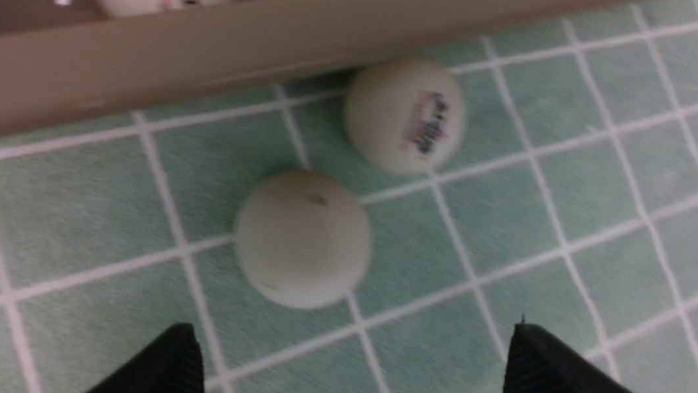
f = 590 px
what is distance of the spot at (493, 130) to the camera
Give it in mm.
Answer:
241 mm
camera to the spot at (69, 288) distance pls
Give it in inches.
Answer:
6.5 in
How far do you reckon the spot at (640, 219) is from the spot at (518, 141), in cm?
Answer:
6.8 cm
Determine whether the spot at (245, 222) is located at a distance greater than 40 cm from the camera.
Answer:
No
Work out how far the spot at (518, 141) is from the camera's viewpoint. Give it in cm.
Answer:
24.4 cm
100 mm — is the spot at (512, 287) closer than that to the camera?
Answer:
No
